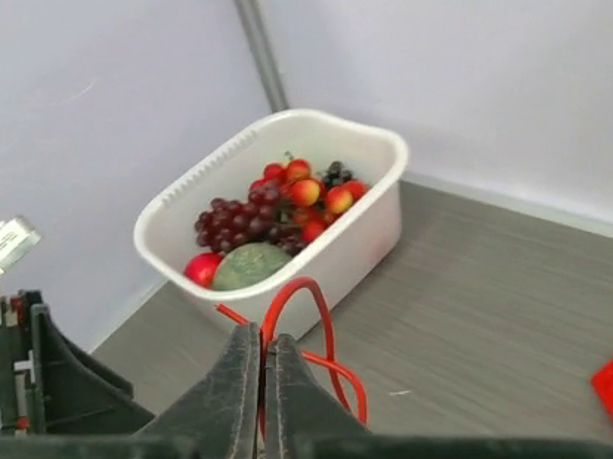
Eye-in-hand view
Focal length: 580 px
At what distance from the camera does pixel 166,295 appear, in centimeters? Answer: Around 88.6cm.
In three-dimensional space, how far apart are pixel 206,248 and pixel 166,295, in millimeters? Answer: Roughly 103mm.
